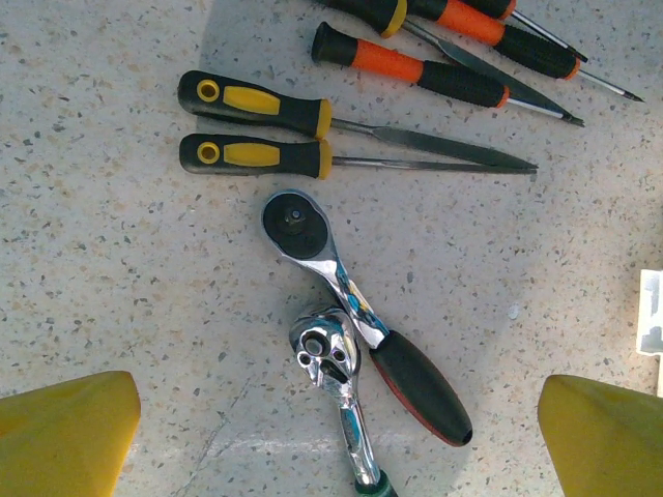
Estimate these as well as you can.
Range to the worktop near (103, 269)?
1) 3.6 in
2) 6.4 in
2) 6.4 in
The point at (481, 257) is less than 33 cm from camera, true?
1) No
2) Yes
2) Yes
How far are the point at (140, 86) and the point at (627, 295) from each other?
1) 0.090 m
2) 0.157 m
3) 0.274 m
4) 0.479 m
3) 0.274 m
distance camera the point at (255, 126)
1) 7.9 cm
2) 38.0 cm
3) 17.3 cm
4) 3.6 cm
3) 17.3 cm
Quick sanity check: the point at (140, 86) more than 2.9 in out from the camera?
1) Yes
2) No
1) Yes
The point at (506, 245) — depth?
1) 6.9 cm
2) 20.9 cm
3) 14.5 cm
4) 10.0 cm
2) 20.9 cm
